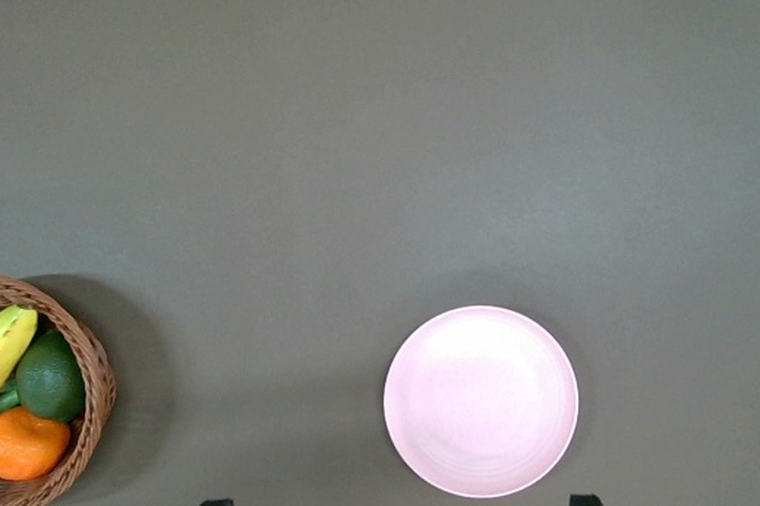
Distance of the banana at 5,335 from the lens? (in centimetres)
roughly 52.1 centimetres
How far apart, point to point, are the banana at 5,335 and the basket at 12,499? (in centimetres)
roughly 17.0 centimetres
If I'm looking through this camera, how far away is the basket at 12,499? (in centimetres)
roughly 55.7 centimetres
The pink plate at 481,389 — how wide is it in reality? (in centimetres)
roughly 19.5 centimetres
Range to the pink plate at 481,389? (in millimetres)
roughly 588 millimetres
